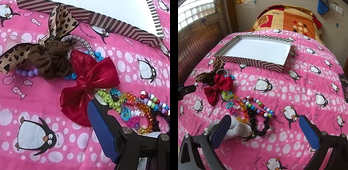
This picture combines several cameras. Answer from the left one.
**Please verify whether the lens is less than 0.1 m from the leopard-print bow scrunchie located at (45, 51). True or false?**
false

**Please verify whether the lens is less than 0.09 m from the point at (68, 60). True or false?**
false

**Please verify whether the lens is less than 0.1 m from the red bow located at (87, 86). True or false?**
false

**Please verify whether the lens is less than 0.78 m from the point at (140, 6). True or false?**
true

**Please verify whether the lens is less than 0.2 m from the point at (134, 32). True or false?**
false

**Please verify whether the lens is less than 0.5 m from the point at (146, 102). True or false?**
true

